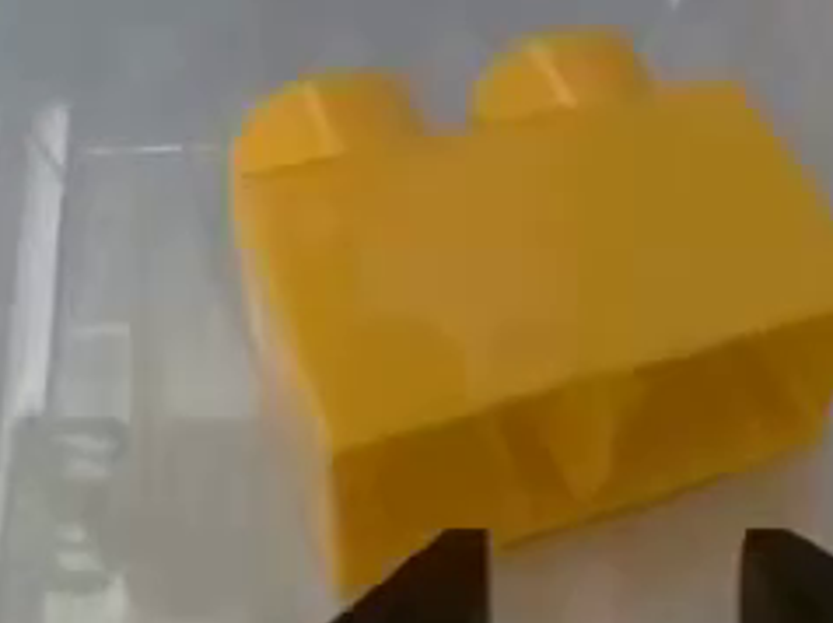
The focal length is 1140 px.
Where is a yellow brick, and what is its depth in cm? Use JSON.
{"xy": [551, 302], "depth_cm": 11.4}
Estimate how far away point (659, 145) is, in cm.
12.9
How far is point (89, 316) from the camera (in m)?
0.152
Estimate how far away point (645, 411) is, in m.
0.119
